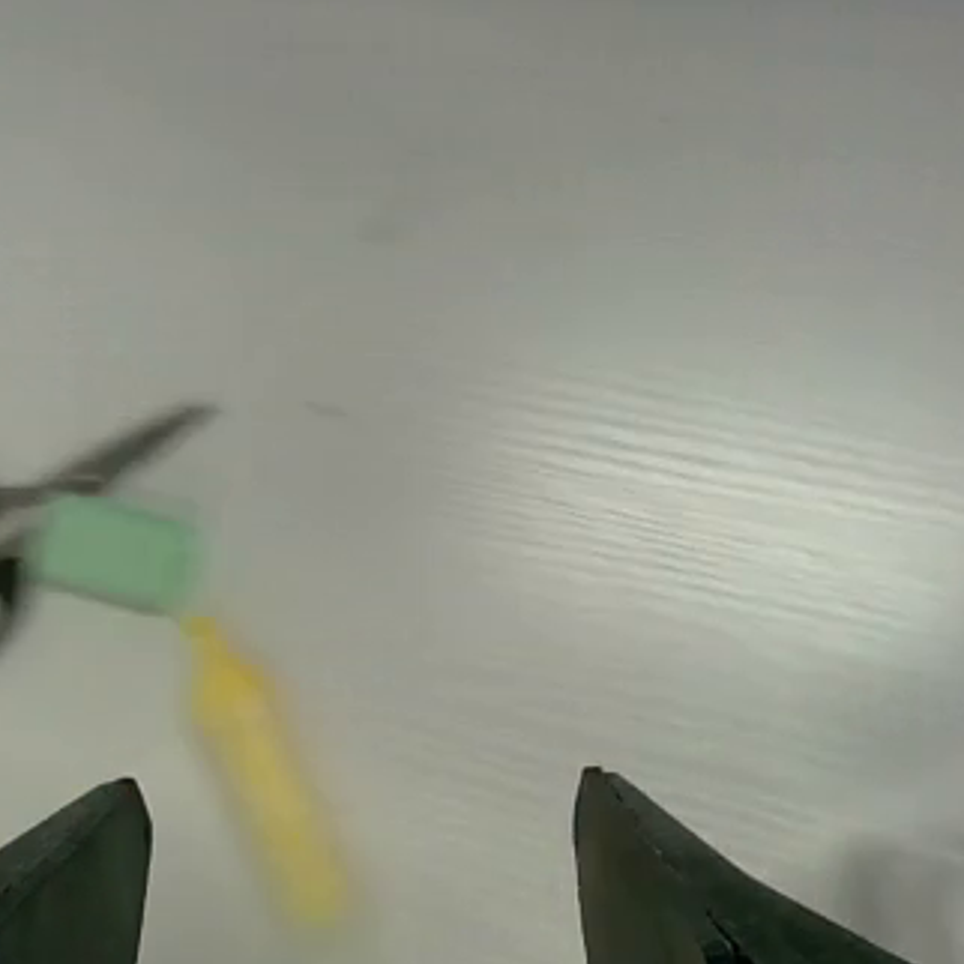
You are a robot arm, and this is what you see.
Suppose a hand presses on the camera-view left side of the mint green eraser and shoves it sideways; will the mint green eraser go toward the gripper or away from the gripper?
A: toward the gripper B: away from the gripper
A
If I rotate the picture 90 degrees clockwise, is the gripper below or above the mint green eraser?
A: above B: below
B
